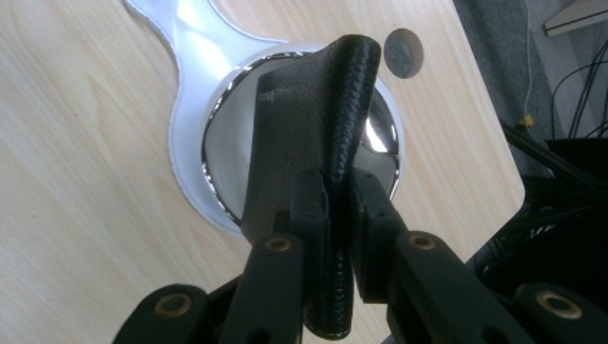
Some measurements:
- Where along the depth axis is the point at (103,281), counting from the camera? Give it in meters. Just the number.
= 0.243
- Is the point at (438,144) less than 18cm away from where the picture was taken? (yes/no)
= No
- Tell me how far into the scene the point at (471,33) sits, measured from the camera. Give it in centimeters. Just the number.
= 123.3
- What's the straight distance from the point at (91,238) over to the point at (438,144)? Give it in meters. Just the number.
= 0.341
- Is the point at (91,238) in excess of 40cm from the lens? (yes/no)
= No
